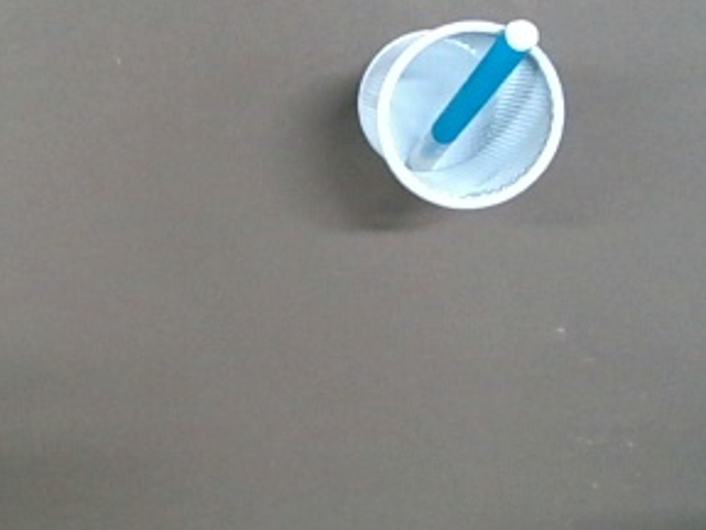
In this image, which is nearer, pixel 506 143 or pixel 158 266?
pixel 506 143

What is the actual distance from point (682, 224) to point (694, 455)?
0.475 ft

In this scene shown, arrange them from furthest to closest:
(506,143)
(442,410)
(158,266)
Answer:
1. (442,410)
2. (158,266)
3. (506,143)

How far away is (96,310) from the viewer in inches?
22.03

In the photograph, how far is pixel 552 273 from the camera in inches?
23.22

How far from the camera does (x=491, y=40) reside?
0.480 meters

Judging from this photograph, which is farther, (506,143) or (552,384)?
(552,384)

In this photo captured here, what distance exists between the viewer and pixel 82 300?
0.557 m

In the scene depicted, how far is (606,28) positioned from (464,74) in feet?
0.306

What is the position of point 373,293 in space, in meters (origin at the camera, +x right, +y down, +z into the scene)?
(0.011, 0.017, 0.579)

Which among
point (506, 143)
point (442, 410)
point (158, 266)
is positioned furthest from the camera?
point (442, 410)

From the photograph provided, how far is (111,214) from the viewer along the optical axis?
21.65 inches

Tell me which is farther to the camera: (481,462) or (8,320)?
(481,462)

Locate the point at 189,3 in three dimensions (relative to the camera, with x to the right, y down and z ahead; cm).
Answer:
(-9.4, -15.0, 53.3)

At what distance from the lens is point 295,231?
0.566 m

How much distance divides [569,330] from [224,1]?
284 mm

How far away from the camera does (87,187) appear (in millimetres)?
545

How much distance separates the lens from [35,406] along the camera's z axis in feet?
1.856

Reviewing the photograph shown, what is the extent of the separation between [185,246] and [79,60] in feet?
0.411

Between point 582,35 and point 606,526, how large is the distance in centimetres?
30.2

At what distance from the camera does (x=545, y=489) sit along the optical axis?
0.615 m

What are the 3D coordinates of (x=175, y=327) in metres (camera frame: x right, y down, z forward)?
(-0.108, 0.038, 0.568)

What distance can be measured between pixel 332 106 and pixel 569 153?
14.2 centimetres
